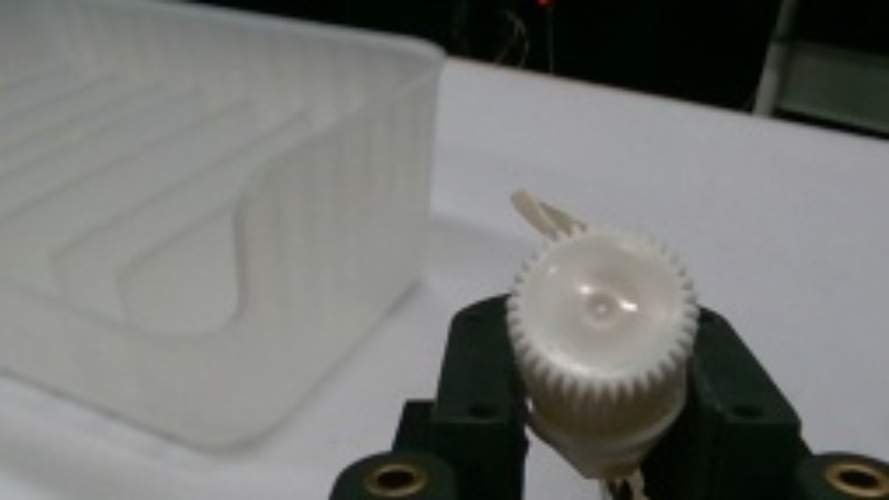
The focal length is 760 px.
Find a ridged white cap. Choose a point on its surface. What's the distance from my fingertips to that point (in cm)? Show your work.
Where the fingertips would meet: pixel (576, 376), depth ≈ 11.2 cm
Ridged white cap: pixel (603, 302), depth ≈ 8.5 cm
Forward = object depth - fingertip depth = 8.5 - 11.2 = -2.7 cm
Right of the fingertips ≈ 0.1 cm
Down from the fingertips ≈ -1.0 cm
Distance = sqrt(forward^2 + right^2 + down^2) = sqrt((-2.7)^2 + 0.1^2 + (-1.0)^2) = 2.9 cm
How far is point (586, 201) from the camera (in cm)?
37.9
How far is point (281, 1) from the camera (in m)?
1.514
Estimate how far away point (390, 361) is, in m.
0.275
